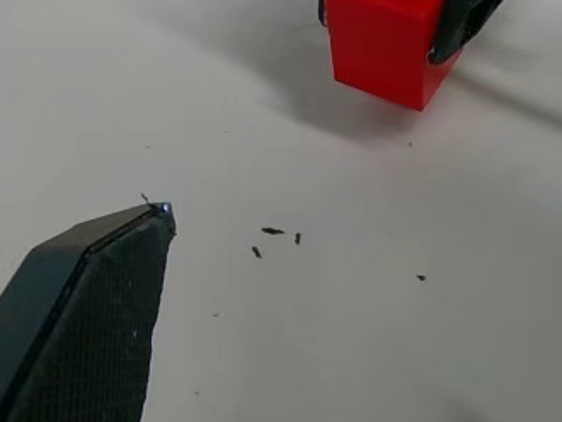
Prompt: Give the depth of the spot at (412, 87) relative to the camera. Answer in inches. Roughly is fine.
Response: 8 inches

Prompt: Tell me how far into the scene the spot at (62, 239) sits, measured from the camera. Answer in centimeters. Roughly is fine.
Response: 8 centimeters

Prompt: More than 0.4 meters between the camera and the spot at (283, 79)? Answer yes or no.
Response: no

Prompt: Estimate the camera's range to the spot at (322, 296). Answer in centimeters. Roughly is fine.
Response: 17 centimeters

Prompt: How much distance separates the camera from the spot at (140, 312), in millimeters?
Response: 91 millimeters

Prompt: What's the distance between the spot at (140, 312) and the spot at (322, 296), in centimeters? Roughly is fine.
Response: 9 centimeters

